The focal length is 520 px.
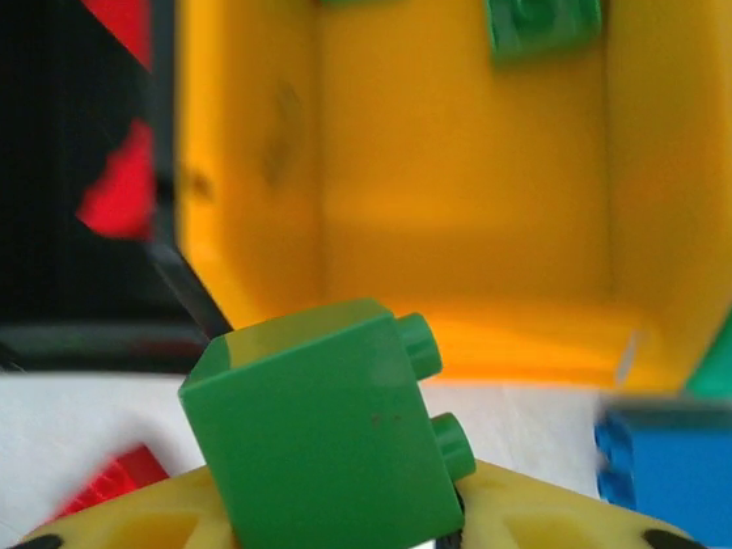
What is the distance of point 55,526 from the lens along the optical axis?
0.207ft

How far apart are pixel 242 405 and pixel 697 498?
0.454 ft

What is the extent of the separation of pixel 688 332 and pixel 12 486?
276mm

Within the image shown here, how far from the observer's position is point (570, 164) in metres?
0.17

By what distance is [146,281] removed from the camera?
0.690ft

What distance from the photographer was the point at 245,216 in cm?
13.0

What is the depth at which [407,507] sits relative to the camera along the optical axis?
65 millimetres

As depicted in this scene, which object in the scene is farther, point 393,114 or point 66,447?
point 66,447

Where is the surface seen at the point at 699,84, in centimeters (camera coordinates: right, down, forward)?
(6.6, -3.8, 10.5)

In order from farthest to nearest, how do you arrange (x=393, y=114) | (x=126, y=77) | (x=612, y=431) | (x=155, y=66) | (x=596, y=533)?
1. (x=126, y=77)
2. (x=393, y=114)
3. (x=612, y=431)
4. (x=155, y=66)
5. (x=596, y=533)

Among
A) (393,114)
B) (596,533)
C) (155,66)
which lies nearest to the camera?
(596,533)

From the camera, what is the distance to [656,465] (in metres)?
0.14

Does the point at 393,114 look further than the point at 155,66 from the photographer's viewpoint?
Yes

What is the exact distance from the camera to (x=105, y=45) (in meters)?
0.22

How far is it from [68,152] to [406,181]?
15.0cm

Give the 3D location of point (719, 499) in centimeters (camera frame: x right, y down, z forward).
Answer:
(9.5, 6.0, 14.0)

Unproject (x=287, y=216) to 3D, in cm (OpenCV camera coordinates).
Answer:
(-2.4, -1.8, 15.9)

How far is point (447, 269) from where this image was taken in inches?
7.14

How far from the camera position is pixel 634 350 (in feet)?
0.43

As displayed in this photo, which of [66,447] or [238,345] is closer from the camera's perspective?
[238,345]

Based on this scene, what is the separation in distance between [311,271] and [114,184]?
0.249 ft

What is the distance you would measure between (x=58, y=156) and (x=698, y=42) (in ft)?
0.76

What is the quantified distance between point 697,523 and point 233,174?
15.4cm
